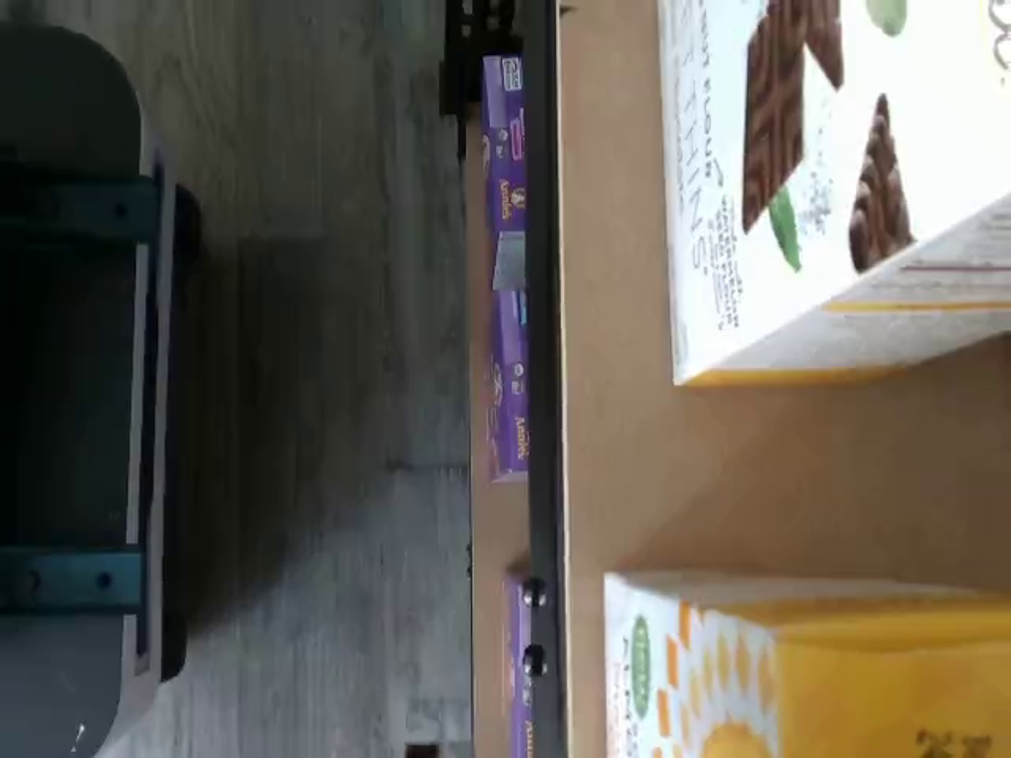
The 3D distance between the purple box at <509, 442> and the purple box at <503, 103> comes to 26 cm.
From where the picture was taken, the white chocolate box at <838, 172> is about 14 cm away.
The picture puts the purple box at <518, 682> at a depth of 69 cm.
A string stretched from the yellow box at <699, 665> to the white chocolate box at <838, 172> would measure 8 cm.
